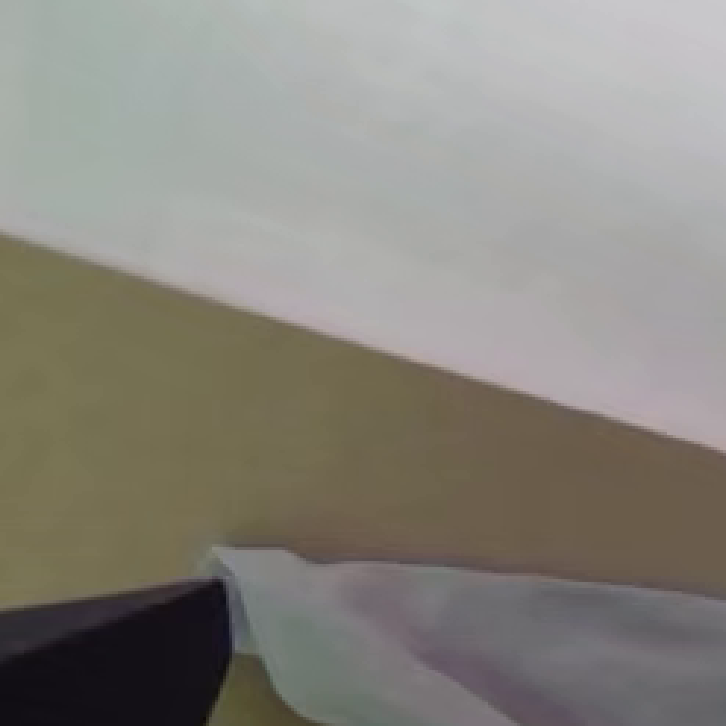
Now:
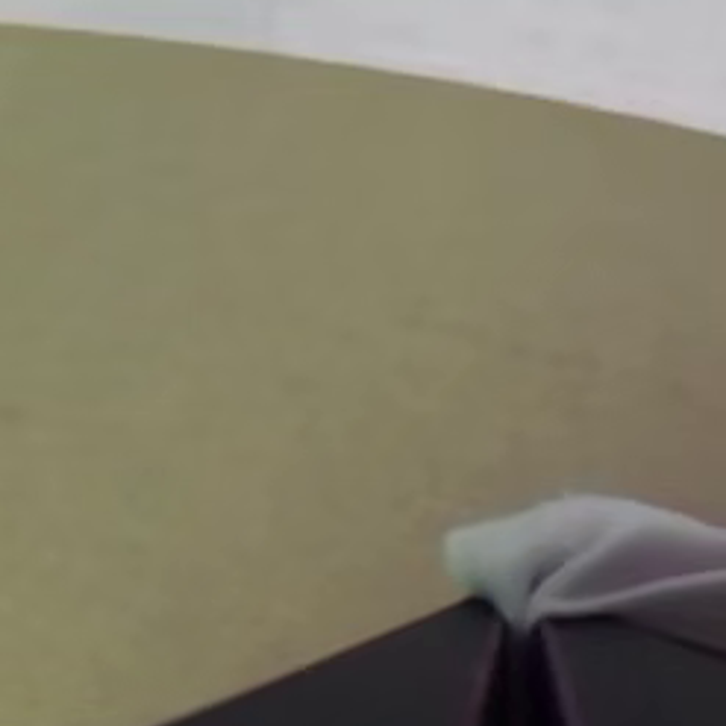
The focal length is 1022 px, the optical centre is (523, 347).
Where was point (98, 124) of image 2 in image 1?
[37, 360]
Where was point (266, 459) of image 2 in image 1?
hidden
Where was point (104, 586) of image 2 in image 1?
out of view
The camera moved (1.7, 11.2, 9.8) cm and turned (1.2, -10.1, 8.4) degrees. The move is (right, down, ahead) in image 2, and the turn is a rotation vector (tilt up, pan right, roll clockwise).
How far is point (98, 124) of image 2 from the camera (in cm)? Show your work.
Match in image 1: (37, 360)
Lens distortion: too large to triangulate
Depth by eye ≈ 31.4 cm
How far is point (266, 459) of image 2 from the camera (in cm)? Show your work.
Match in image 1: hidden, so can't triangulate
Depth by eye ≈ 23.5 cm
